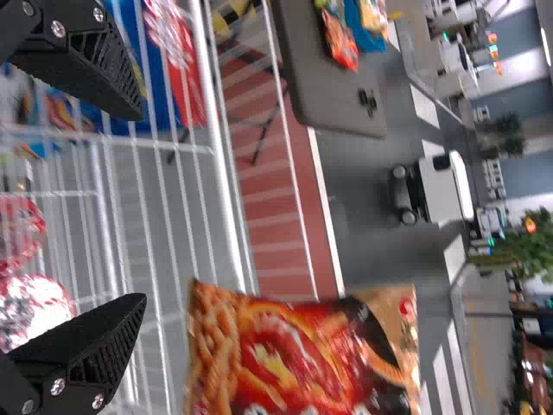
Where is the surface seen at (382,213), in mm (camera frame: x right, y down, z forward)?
(1083, 91, 3617)

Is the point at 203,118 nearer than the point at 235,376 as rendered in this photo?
No

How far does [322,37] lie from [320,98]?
24.7 cm

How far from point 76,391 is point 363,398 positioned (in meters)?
0.219

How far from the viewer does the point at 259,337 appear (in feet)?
0.915

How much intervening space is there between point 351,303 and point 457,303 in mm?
5672

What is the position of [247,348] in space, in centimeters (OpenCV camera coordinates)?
(-2.7, 11.8, 27.9)

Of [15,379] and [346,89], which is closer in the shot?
[15,379]

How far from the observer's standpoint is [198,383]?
0.949 ft

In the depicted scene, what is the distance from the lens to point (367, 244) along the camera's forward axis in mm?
3223

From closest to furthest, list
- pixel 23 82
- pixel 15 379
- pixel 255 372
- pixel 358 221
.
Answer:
pixel 15 379 → pixel 255 372 → pixel 23 82 → pixel 358 221

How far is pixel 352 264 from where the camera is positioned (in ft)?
9.618

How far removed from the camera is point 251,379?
0.271 m

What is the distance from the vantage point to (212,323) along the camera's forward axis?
0.299 meters

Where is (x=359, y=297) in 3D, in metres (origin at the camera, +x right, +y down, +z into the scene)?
(0.066, 0.077, 0.284)

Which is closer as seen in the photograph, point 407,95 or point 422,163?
point 422,163

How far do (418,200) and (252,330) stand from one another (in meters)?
3.820

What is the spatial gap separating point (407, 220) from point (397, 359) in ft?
12.296

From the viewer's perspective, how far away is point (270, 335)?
0.277 m

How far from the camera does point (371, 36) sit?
134.4 cm

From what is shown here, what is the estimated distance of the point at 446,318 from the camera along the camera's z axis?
4.725 m

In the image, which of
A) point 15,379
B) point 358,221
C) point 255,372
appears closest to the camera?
point 15,379

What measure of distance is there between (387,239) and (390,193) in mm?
573
